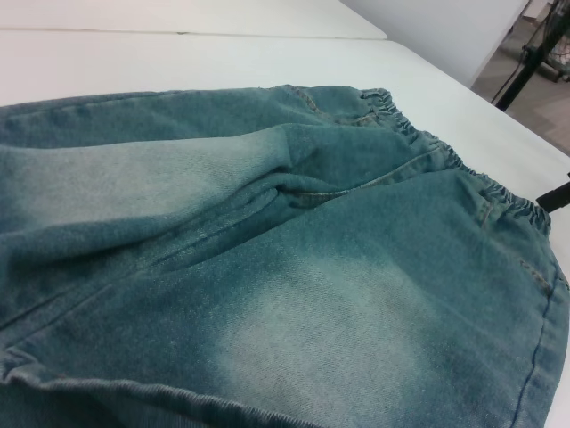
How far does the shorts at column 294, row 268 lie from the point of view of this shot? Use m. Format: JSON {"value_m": 0.316}
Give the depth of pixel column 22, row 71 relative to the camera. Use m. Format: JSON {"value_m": 0.384}
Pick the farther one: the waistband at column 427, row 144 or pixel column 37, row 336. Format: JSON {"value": "waistband at column 427, row 144"}
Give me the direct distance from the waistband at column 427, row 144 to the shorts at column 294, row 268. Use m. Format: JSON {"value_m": 0.251}
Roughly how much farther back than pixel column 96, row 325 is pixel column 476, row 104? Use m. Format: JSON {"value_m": 0.570}
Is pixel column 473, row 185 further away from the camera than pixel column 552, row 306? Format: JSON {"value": true}
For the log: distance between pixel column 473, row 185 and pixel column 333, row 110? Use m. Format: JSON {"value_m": 0.148}
